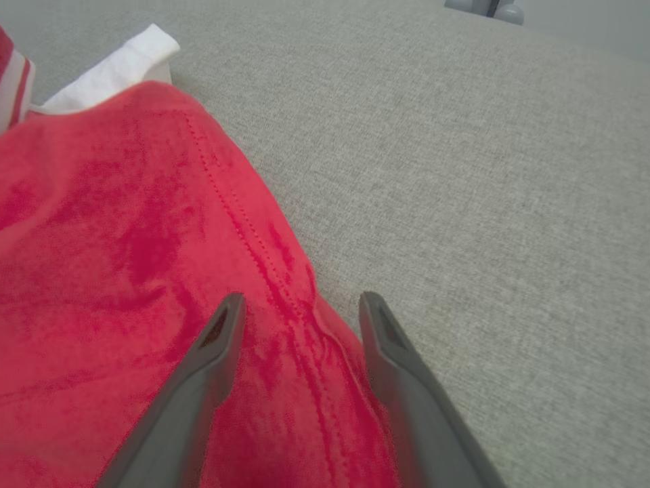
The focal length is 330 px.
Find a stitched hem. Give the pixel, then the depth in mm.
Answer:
[242,216], 125 mm

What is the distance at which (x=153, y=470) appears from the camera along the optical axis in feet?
0.166

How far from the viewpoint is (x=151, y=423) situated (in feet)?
0.192

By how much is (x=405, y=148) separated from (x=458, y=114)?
0.123 feet

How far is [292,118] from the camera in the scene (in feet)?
0.566

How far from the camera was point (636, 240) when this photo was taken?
0.446 feet

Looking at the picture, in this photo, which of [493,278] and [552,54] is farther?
[552,54]

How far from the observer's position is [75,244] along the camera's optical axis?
0.111 m

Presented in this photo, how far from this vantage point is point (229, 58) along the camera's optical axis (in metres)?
0.203

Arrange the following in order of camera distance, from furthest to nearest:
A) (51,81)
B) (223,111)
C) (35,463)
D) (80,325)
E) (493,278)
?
(51,81)
(223,111)
(493,278)
(80,325)
(35,463)

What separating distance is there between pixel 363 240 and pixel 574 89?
0.154 m

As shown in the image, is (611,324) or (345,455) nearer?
(345,455)

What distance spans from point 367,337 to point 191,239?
0.073 metres

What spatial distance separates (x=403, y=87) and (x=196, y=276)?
0.146 m

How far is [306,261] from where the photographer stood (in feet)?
0.390

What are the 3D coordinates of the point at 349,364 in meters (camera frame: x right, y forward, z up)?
(0.007, 0.101, -0.037)

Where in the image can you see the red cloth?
[66, 271]

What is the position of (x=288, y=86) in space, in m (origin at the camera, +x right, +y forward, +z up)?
(-0.021, 0.187, 0.085)

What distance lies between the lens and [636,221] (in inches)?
5.56
